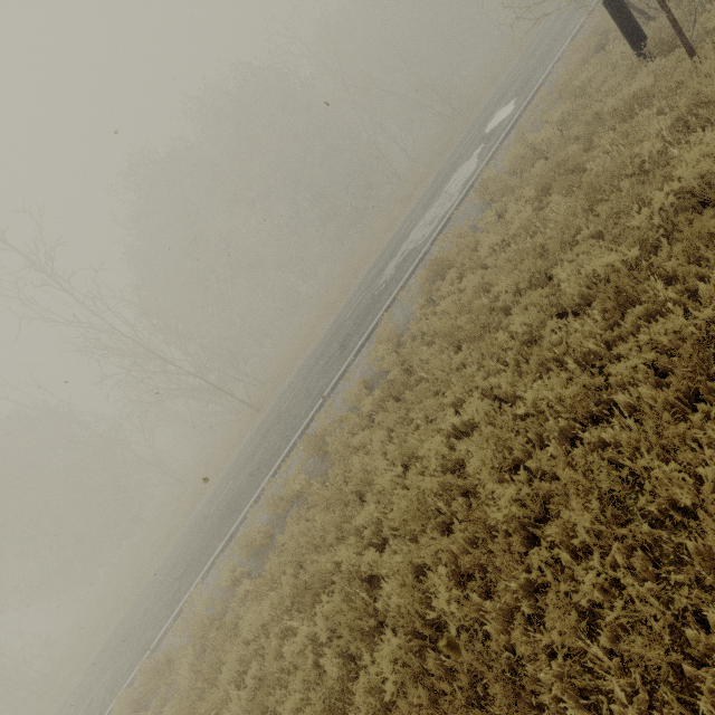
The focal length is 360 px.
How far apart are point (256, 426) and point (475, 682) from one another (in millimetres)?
16633

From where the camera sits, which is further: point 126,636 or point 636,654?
point 126,636

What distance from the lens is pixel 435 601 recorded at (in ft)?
12.5

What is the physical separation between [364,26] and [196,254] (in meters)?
30.1

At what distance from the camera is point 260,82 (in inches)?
1150

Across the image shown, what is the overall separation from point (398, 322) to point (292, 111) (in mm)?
28152

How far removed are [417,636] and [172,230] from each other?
33.7m

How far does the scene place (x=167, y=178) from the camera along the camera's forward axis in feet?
91.9

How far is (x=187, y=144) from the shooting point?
99.8 feet

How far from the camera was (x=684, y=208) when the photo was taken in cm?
480

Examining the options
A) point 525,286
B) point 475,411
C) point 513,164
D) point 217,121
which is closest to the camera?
point 475,411

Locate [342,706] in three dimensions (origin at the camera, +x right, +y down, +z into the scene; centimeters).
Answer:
(-18, 410, 420)

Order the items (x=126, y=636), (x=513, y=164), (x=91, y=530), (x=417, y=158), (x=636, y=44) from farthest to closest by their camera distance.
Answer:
(x=417, y=158), (x=91, y=530), (x=126, y=636), (x=513, y=164), (x=636, y=44)

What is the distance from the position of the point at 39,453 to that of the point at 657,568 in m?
33.7

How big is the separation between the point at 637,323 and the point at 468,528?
10.5 ft

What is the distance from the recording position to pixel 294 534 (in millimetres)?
7402

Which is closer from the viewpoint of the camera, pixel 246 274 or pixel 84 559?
pixel 84 559

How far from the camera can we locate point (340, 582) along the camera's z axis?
5.34 m

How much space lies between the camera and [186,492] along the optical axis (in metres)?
24.5

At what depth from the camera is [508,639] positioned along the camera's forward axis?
11.2 ft

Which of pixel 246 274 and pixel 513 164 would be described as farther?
pixel 246 274
